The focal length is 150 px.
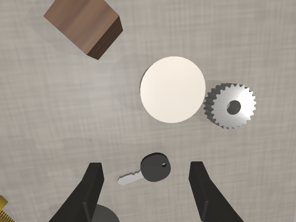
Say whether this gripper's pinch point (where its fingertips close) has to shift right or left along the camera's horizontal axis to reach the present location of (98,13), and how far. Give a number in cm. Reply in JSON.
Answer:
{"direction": "left", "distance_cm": 2.6}

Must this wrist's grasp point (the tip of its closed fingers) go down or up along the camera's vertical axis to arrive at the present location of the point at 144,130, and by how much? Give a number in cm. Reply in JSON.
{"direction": "up", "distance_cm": 2.9}

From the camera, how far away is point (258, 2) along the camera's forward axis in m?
0.12

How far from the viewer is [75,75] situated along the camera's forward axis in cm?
11.6

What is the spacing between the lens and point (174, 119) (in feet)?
0.34

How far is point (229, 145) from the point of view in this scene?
140mm

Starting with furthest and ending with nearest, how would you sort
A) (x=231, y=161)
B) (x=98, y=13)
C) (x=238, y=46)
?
(x=231, y=161) → (x=238, y=46) → (x=98, y=13)

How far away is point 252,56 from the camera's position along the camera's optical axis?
124 millimetres

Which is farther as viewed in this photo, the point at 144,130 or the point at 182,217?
the point at 182,217

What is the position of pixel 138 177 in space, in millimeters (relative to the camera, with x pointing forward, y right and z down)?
(136, -9, 60)

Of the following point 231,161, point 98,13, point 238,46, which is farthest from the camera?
point 231,161

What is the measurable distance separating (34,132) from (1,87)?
0.131ft

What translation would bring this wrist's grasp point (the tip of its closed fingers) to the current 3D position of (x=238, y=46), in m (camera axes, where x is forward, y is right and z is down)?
(0.004, 0.073, -0.097)

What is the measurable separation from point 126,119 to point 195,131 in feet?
0.20

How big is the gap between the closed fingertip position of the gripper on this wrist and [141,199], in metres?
0.05

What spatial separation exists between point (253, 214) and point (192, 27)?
19.4cm

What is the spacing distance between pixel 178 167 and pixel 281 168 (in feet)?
0.34

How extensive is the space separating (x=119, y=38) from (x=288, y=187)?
0.710 feet

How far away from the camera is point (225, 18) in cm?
11.6

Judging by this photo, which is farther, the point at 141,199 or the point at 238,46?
the point at 141,199

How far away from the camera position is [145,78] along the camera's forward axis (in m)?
0.10

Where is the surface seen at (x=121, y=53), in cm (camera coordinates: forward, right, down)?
(11.5, -2.0, -4.4)

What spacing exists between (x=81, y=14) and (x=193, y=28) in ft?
0.26

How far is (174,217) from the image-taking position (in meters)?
0.15

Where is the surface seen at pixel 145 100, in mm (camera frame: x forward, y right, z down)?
(100, -2, -7)

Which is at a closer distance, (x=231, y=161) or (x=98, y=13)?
(x=98, y=13)

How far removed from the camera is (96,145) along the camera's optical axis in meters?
0.13
